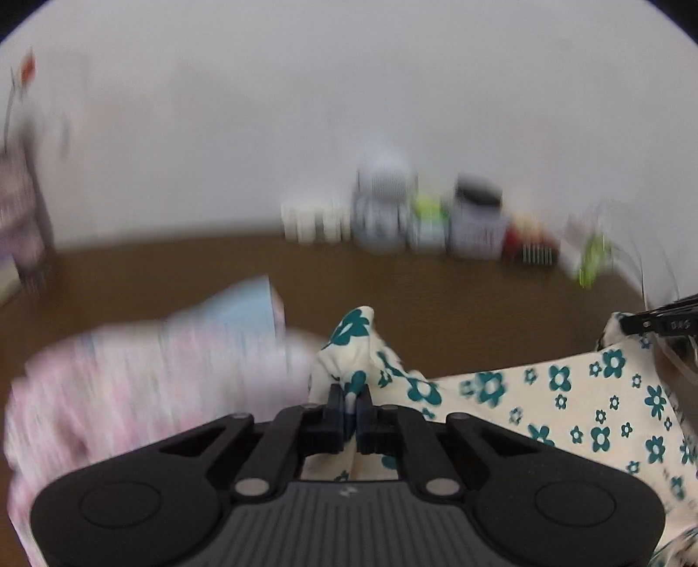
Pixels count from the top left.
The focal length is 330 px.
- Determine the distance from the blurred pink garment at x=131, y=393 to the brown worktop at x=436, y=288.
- 0.344 metres.
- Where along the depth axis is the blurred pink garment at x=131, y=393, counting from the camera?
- 0.167 metres.
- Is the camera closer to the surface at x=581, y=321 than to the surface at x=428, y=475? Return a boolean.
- False
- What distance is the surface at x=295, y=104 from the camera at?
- 0.375 metres.
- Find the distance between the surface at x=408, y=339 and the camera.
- 0.324 metres.
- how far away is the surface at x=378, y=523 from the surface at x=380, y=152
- 0.475 metres.
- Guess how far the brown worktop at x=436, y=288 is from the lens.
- 0.395 metres.
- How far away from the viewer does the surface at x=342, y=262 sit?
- 0.421 metres.
